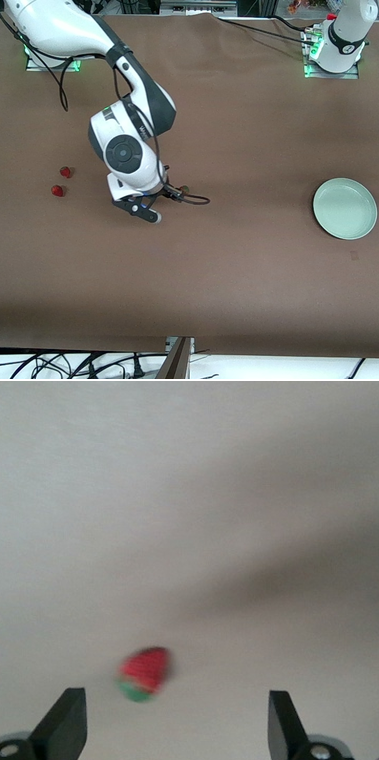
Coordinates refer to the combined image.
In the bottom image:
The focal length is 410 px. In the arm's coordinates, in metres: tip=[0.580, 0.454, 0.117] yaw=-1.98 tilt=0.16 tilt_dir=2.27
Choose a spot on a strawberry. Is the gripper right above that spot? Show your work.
Strawberry: at (144, 674)
Spot straight below the gripper: (201, 597)
Offset right in the picture: about -0.043 m
Offset up in the picture: about -0.060 m
Picture right, in the arm's axes = (cos(yaw), sin(yaw)) = (cos(-1.98), sin(-1.98)) = (-0.398, -0.917)
Picture up, in the arm's axes = (-sin(yaw), cos(yaw)) = (0.917, -0.398)
Move = offset right * picture right + offset up * picture up = -0.043 * (-0.398, -0.917) + (-0.060) * (0.917, -0.398) = (-0.038, 0.063) m
Target = tip + move = (0.580, 0.454) + (-0.038, 0.063) = (0.542, 0.517) m
Length of the move = sqrt((-0.038)^2 + 0.063^2) = 0.074 m
Lined up (within 0.02 m)? 0.074 >= 0.02, so no
